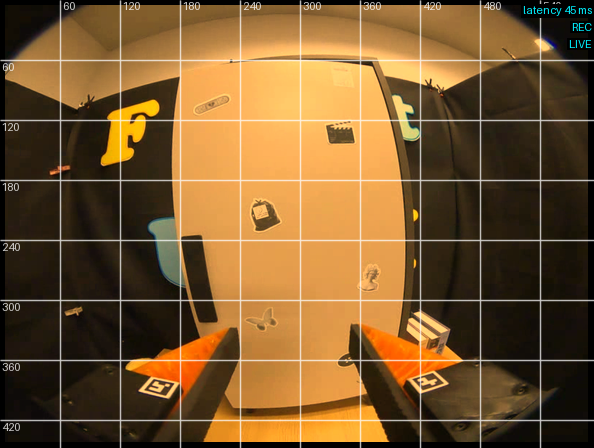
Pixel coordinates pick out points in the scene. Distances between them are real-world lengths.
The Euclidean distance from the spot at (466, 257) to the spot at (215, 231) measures 42 inches.
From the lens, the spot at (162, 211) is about 29 inches away.
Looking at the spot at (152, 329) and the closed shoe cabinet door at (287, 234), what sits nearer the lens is the closed shoe cabinet door at (287, 234).
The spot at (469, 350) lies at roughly 30 inches from the camera.
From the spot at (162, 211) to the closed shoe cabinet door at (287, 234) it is 25 inches.
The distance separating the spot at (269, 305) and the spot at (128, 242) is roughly 28 inches.
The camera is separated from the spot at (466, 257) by 35 inches.
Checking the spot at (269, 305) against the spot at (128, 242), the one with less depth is the spot at (269, 305).
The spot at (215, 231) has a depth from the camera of 12 inches.
